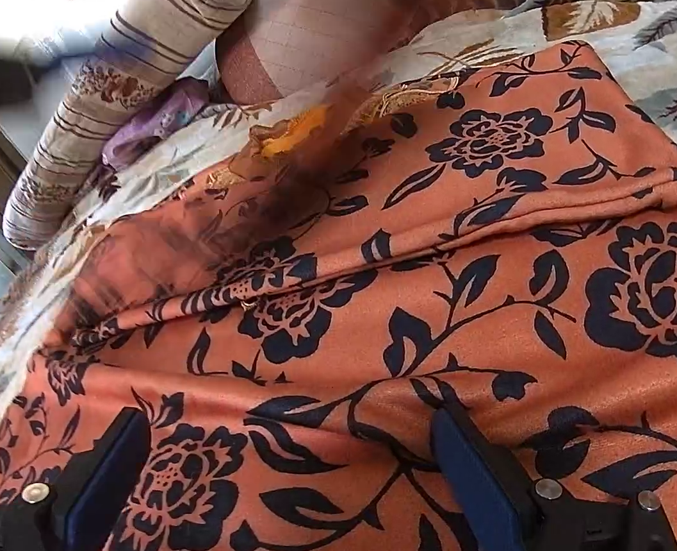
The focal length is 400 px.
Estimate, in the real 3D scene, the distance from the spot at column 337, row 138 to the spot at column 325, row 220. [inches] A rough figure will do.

~4 in

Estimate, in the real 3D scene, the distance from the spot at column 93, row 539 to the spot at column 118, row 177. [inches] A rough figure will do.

~28 in

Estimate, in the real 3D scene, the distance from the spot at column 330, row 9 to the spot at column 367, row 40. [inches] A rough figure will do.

~3 in

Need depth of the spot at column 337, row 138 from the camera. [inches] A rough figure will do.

~11 in

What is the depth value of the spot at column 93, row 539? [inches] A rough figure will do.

~2 in

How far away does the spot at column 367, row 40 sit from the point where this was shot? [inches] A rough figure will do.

~19 in

